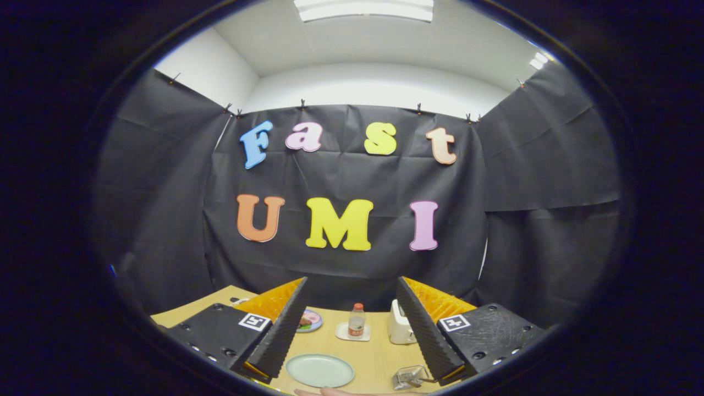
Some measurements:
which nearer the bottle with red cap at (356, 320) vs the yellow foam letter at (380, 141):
the bottle with red cap
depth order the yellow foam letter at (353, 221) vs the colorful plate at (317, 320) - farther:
the yellow foam letter
